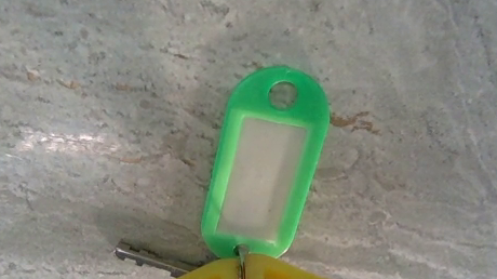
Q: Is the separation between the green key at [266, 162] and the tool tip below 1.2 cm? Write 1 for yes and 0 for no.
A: 0
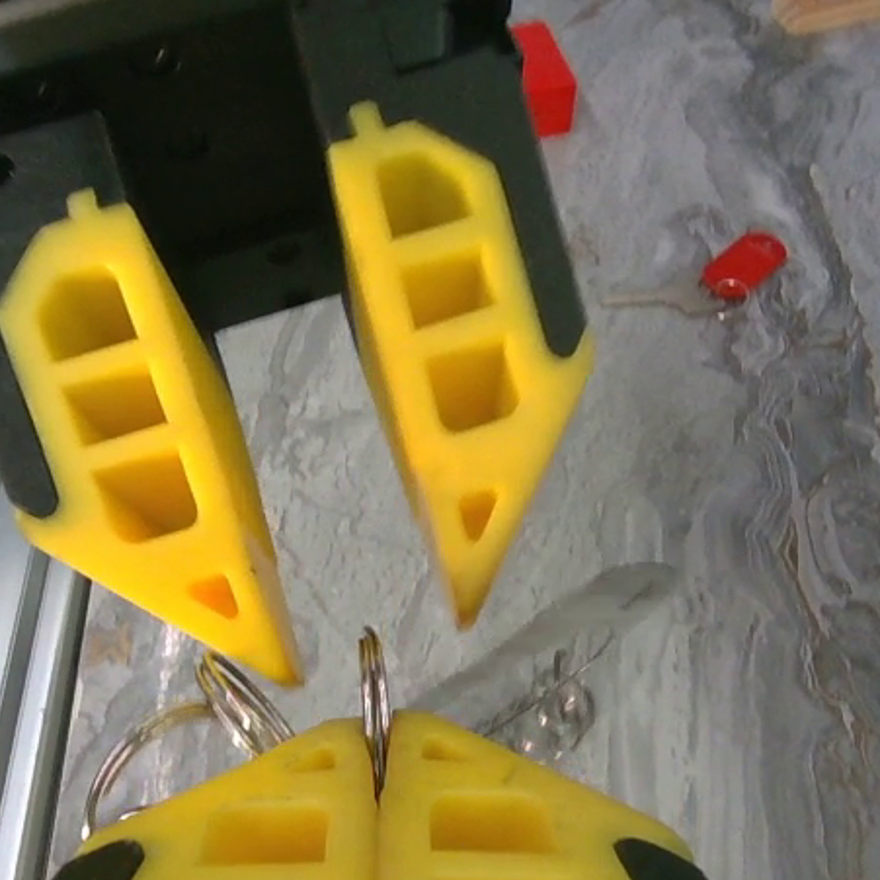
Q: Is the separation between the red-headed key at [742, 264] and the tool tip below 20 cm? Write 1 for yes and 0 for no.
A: 0
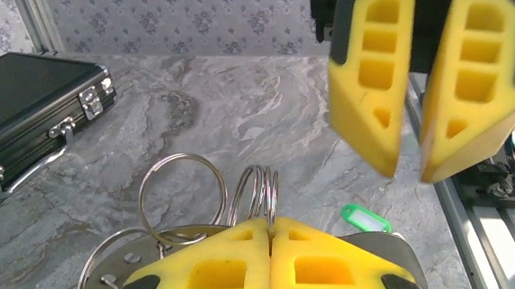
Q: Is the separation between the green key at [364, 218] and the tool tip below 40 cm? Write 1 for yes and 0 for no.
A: 1
